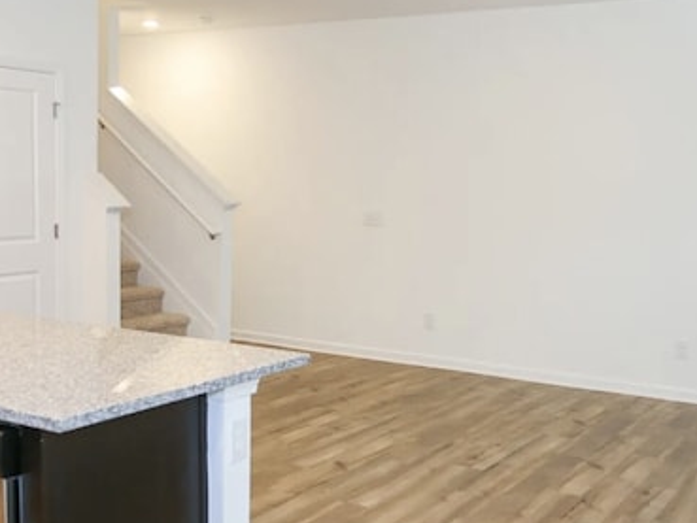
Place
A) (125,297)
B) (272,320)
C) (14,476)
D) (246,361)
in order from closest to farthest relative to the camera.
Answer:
(14,476)
(246,361)
(125,297)
(272,320)

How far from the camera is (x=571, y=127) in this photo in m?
6.31

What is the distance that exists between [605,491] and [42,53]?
396 centimetres

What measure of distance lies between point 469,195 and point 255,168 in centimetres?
200

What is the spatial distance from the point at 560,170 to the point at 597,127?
1.29 ft

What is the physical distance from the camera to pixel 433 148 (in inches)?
273

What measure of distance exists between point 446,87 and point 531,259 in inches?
56.6

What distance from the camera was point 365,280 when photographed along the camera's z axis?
7.32 meters

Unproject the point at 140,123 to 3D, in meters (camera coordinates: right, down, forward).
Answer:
(-1.57, -1.04, 6.91)

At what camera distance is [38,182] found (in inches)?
214

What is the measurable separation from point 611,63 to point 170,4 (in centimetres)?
317

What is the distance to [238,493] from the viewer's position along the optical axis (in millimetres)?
2585

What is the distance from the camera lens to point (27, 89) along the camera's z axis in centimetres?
533

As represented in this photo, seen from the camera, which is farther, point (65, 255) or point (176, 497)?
point (65, 255)

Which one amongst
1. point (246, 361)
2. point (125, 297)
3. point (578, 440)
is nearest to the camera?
point (246, 361)

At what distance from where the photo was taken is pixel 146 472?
7.70 feet

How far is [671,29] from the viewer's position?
591cm

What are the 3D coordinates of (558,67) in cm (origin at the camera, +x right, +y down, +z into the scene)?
(145, -135, 634)

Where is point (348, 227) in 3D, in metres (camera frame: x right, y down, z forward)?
(0.00, -0.27, 7.39)

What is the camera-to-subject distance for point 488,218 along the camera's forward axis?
6.72 metres

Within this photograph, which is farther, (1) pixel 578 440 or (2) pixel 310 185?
(2) pixel 310 185

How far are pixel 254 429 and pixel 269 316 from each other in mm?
2827

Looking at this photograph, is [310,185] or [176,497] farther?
[310,185]
